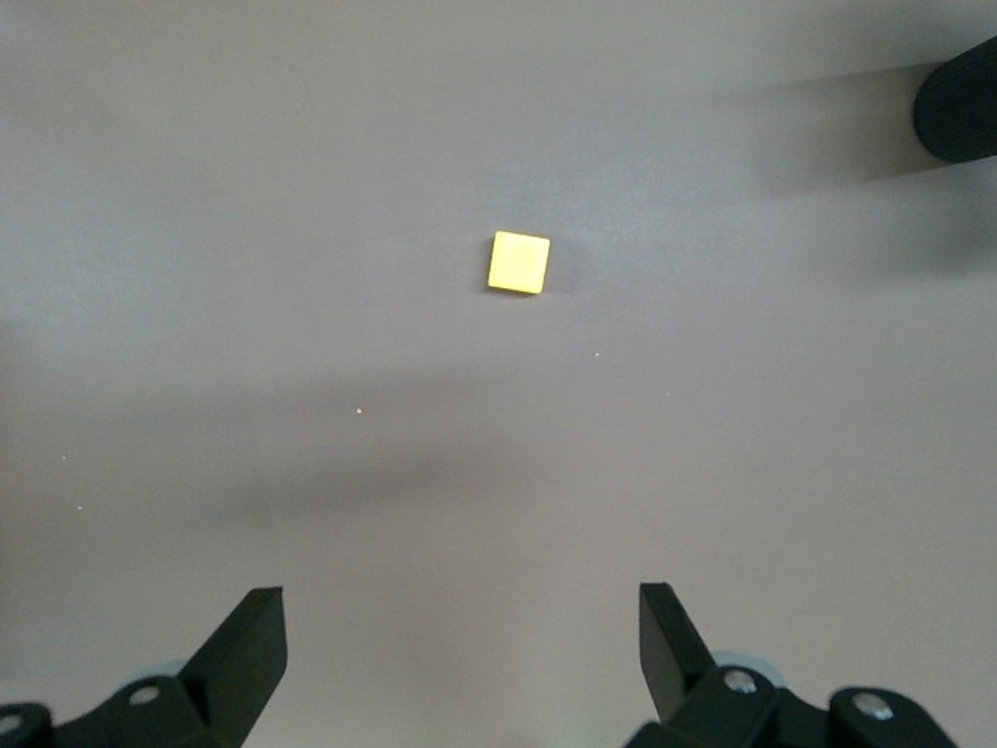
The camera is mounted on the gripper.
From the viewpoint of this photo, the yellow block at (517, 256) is 0.55 meters away.
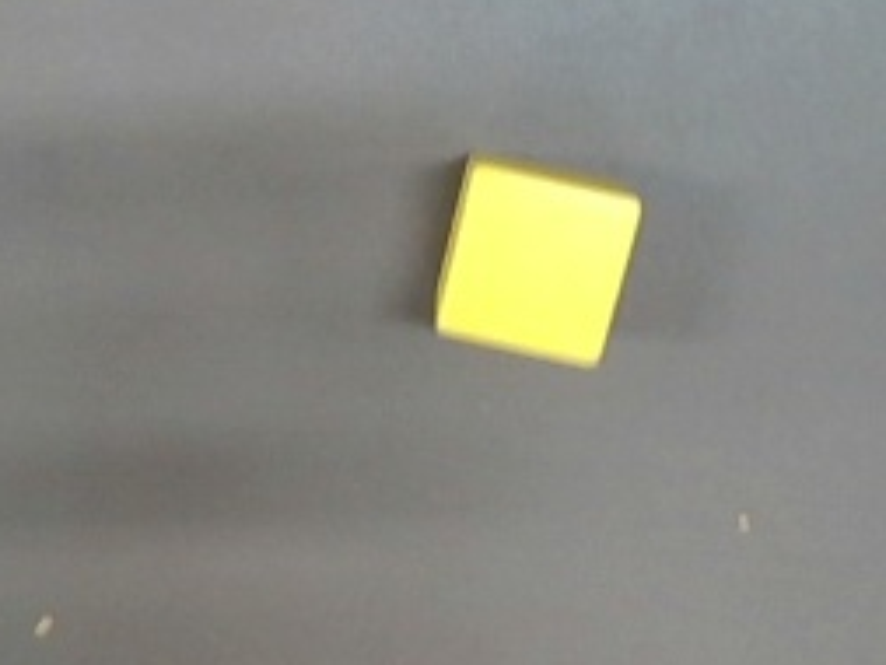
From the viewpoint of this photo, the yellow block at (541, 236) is 0.39 meters away.
